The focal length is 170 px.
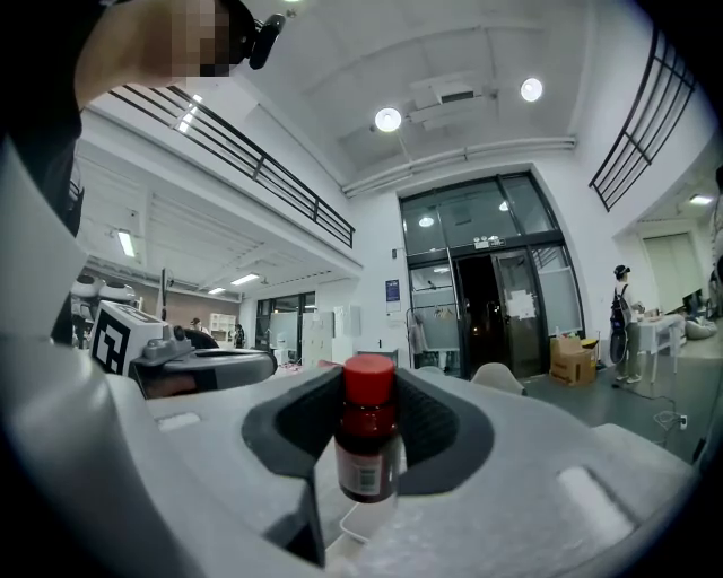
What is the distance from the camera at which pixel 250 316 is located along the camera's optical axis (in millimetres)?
6118

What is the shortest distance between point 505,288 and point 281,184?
480.9cm

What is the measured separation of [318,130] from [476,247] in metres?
4.781

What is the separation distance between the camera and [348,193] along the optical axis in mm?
4567

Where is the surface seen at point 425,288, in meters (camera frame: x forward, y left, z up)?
(3.741, -1.385, -0.091)

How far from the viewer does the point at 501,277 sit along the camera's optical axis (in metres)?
3.053

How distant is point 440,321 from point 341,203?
3.866m

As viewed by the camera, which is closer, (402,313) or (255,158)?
(255,158)

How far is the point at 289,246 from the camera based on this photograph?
2.563 metres

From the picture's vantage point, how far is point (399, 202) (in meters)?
4.451

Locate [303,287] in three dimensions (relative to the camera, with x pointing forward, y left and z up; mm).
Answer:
(5049, 1863, -89)

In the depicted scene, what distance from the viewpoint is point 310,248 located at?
2754mm

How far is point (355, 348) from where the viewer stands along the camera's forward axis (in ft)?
11.630

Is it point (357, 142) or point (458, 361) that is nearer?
point (458, 361)

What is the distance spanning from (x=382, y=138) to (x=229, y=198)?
14.115 ft

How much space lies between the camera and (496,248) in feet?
10.296

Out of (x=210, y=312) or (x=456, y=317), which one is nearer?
(x=456, y=317)
